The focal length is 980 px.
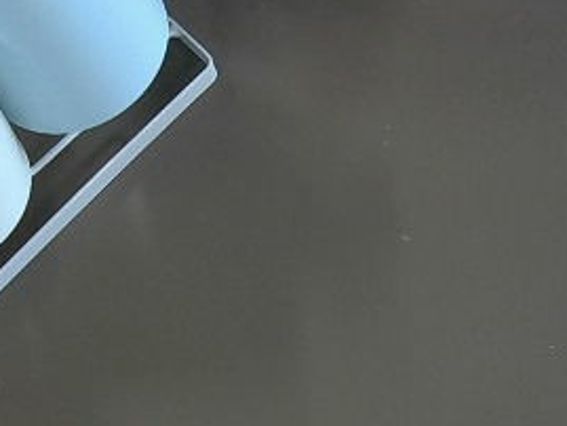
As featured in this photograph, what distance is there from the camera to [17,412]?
42.4 centimetres

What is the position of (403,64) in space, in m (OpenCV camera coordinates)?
(0.055, -0.067, 0.454)

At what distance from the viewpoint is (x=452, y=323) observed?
419 mm

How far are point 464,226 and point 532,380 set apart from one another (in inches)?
2.86

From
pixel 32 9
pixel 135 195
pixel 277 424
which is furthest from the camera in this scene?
pixel 135 195

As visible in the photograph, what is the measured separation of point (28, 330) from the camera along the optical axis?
434 mm

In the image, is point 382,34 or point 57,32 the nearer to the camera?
point 57,32

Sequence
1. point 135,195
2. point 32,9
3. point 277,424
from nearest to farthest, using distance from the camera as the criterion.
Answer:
point 32,9 < point 277,424 < point 135,195

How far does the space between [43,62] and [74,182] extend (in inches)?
4.67

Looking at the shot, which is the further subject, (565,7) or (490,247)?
(565,7)

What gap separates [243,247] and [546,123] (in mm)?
146

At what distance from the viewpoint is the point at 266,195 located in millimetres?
442

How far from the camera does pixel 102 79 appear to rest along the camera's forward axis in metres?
0.351

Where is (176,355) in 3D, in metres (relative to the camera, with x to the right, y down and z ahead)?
(-0.047, 0.062, 0.425)

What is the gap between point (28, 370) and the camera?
1.406 feet

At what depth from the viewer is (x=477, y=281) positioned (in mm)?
423

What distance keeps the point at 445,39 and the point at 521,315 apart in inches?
5.17

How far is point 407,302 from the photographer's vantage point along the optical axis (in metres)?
0.423

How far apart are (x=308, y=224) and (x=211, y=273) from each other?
48 millimetres

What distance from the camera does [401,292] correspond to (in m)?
0.425

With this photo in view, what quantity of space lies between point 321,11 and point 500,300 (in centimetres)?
15.7

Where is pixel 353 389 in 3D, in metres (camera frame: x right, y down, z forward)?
(0.030, 0.075, 0.415)

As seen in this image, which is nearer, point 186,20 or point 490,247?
point 490,247
